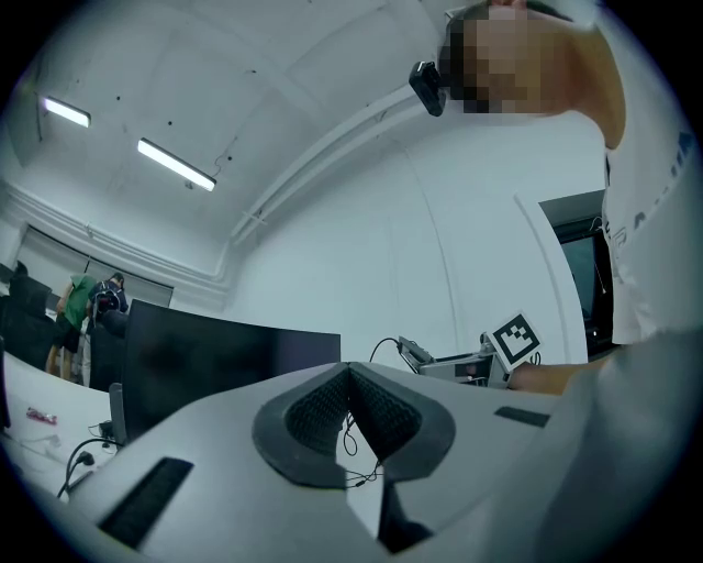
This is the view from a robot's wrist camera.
Operator: between the surface at 448,231 and the surface at 490,278 which is further from camera
Robot: surface at 448,231
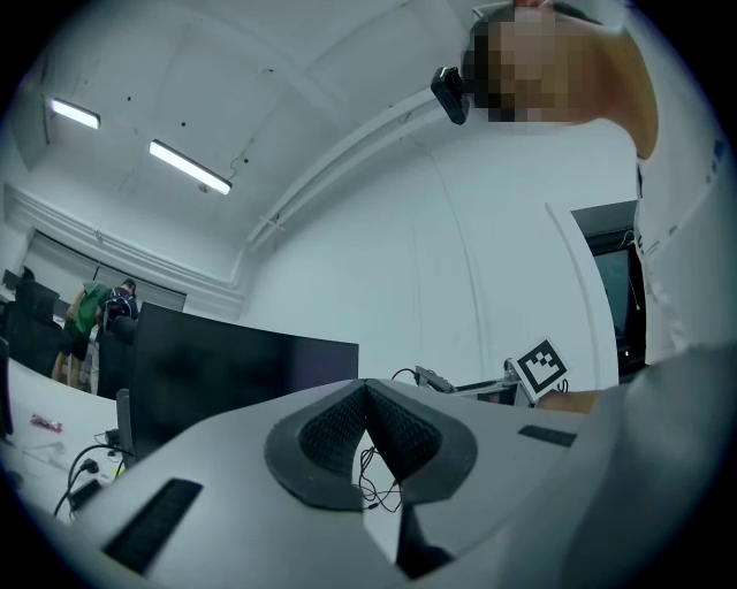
Operator: between the surface at 373,288 and the surface at 334,216 which is further from camera
Robot: surface at 334,216
